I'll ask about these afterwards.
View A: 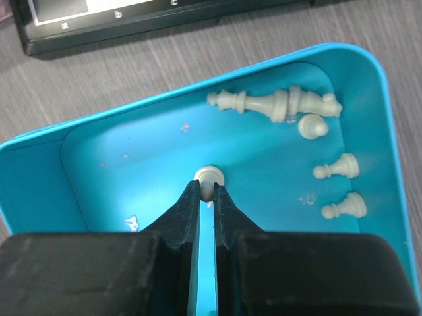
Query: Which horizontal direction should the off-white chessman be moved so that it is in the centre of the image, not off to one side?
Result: left
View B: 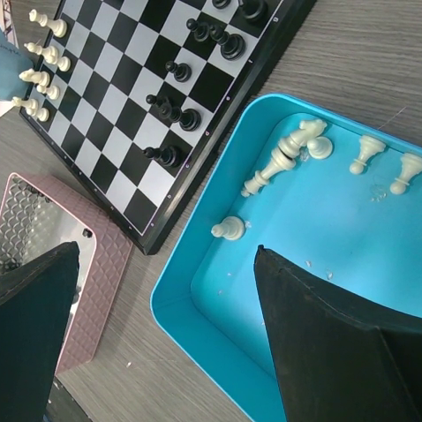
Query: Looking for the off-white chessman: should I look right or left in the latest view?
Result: left
